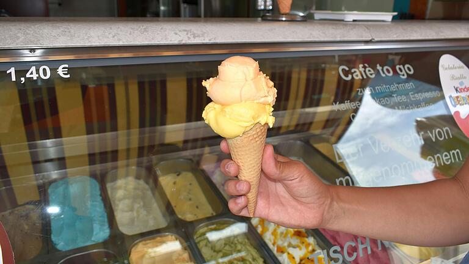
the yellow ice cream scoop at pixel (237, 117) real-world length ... 6.6 centimeters
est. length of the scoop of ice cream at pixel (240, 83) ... 6.9 centimeters
